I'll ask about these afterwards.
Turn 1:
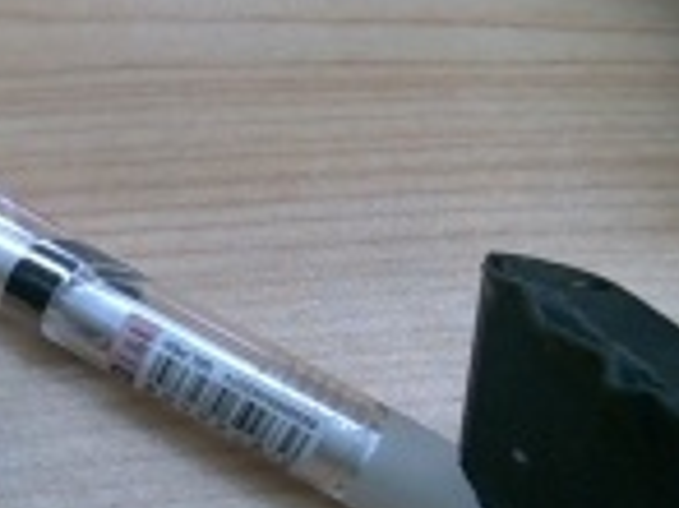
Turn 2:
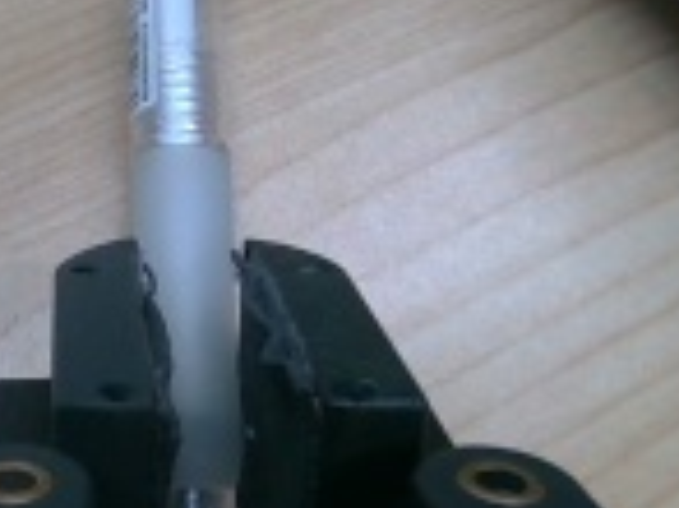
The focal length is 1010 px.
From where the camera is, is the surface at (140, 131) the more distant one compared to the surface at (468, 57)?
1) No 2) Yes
1

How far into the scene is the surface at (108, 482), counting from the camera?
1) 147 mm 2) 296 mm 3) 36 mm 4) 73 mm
4

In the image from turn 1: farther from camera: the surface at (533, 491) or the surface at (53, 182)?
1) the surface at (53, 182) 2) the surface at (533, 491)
1

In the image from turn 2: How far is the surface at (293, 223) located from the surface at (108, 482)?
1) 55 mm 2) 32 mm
1

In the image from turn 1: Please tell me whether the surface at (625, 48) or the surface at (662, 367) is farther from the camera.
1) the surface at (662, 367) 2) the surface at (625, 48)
2

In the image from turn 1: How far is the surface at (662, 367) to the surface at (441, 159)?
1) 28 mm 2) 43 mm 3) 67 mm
3

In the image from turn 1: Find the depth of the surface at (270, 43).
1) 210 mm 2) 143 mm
2

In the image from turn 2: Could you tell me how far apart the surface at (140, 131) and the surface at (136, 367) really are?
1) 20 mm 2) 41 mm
2

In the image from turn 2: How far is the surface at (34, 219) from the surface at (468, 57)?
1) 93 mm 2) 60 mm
2

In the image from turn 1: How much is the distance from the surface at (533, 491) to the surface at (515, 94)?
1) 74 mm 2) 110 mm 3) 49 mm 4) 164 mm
1

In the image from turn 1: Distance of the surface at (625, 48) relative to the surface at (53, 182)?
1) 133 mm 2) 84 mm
2

